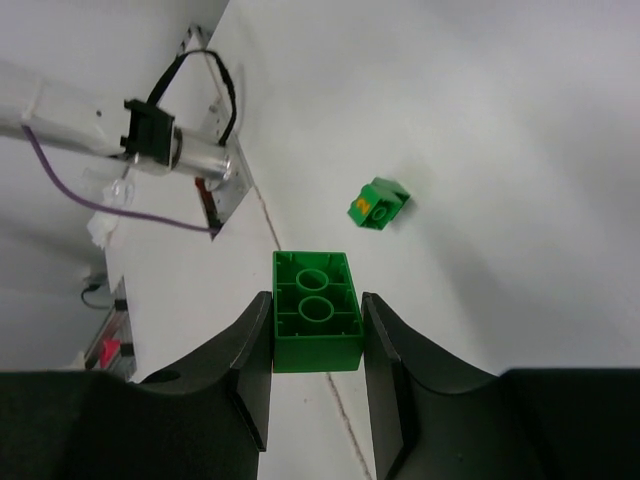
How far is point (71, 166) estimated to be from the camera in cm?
94.1

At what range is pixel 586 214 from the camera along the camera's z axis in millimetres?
258

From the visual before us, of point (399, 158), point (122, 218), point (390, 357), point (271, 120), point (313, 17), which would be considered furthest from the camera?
point (122, 218)

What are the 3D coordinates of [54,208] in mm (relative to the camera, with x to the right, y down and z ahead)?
(-720, -96, 1028)

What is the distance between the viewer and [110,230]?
0.989 meters

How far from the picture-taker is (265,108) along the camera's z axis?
54.8 centimetres

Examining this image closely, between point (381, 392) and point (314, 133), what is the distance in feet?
1.328

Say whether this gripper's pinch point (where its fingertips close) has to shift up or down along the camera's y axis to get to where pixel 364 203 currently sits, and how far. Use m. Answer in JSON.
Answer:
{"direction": "up", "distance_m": 0.055}

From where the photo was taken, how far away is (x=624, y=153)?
24.6 centimetres

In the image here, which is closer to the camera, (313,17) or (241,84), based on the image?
(313,17)

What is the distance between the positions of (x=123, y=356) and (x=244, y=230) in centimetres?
48.1

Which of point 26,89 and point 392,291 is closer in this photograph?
point 392,291

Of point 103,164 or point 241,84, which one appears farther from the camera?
point 103,164

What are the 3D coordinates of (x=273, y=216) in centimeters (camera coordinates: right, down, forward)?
(-7.0, -3.7, 51.2)

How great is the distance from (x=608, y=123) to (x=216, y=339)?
0.282 metres

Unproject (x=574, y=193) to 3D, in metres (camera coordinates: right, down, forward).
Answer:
(0.168, -0.035, 0.264)

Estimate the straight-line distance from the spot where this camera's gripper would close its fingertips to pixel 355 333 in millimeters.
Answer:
18

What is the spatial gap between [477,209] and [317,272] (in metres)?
0.203

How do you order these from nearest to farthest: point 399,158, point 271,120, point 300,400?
point 399,158 < point 300,400 < point 271,120

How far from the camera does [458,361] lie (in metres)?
0.083

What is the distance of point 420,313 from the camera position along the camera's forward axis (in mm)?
343

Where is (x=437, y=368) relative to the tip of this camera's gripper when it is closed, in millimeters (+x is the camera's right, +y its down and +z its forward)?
(24, 3, -72)

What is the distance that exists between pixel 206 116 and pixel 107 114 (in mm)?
213

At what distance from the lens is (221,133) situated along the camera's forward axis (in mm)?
609

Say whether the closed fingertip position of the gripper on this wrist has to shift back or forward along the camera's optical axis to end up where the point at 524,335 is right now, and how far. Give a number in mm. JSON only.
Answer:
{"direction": "forward", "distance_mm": 131}

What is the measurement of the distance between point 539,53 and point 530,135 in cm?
6.2

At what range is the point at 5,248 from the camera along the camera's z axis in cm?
108.0
